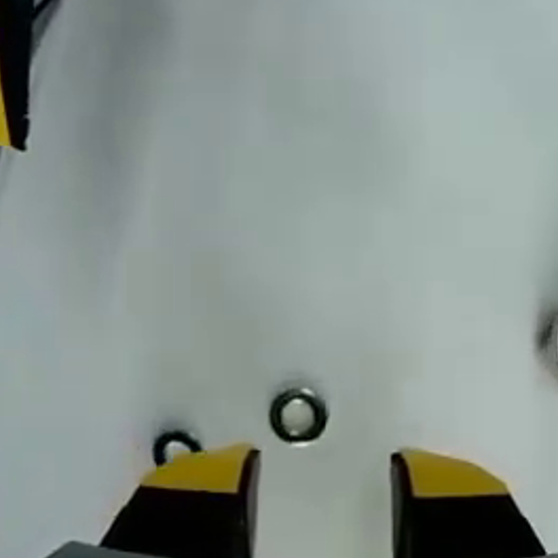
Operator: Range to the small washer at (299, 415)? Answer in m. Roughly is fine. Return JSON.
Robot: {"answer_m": 0.14}
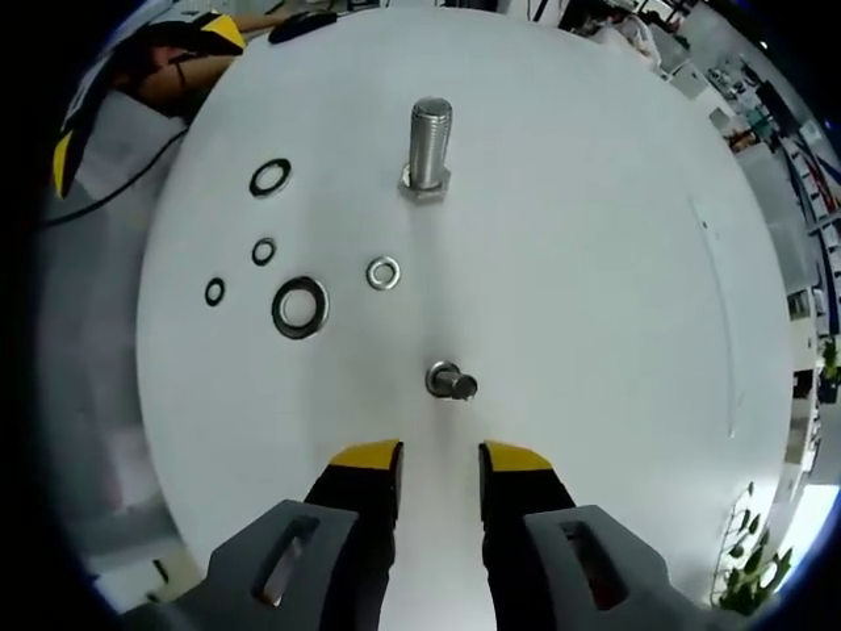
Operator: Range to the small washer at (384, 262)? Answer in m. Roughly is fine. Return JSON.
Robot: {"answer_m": 0.15}
